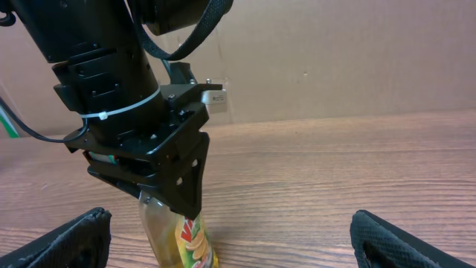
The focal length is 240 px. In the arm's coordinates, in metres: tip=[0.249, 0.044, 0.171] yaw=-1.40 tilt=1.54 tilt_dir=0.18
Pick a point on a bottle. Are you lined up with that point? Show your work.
Bottle: pixel (179, 239)
Where the gripper would land if it went straight down: below the image
Error right in the image ≈ -0.065 m
Error up in the image ≈ 0.079 m
Image right, in the arm's axes = (cos(yaw), sin(yaw)) = (cos(-1.40), sin(-1.40)) = (0.170, -0.985)
Image up, in the arm's axes = (-sin(yaw), cos(yaw)) = (0.985, 0.170)
Move = error right × image right + error up × image up = -0.065 × (0.170, -0.985) + 0.079 × (0.985, 0.170) = (0.067, 0.077) m
Goal = tip + move = (0.249, 0.044) + (0.067, 0.077) = (0.316, 0.121) m
Length of the move = √(0.067² + 0.077²) = 0.102 m
Lined up (within 0.02 m)? 0.102 ≥ 0.02, so no
